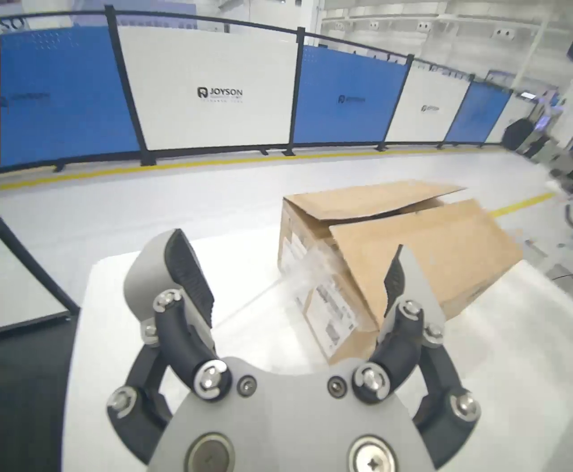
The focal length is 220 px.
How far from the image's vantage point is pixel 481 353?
1.148 feet

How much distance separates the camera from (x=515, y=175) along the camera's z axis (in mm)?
3135

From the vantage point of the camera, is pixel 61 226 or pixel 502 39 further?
pixel 502 39

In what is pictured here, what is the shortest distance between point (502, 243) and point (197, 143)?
2.447 meters

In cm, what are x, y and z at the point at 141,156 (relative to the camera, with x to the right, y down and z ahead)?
(-147.7, -77.1, 201.0)

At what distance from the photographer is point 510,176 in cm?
307.6

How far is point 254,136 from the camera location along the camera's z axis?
2320 mm

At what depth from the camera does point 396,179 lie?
2.379m

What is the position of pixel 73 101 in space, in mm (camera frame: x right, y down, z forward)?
(-1754, -1068, 1544)

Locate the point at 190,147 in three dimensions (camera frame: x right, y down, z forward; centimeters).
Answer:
(-105.4, -90.8, 214.4)

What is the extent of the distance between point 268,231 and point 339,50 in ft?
8.226

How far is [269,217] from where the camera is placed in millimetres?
1614

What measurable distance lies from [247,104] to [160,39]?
83.5cm

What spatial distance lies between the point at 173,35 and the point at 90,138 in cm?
111.9

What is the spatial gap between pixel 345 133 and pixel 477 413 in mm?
3019

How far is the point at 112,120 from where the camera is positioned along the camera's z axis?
1741 millimetres

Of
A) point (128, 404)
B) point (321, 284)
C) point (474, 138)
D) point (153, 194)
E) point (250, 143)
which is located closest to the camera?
point (128, 404)

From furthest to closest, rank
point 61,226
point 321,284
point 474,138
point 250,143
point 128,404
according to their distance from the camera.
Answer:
point 474,138 > point 250,143 > point 61,226 > point 321,284 > point 128,404

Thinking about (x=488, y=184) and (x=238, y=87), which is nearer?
(x=238, y=87)

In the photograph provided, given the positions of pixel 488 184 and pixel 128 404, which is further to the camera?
pixel 488 184

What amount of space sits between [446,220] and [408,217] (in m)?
0.070

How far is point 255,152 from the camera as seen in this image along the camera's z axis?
2502 mm

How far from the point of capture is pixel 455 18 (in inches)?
147.87
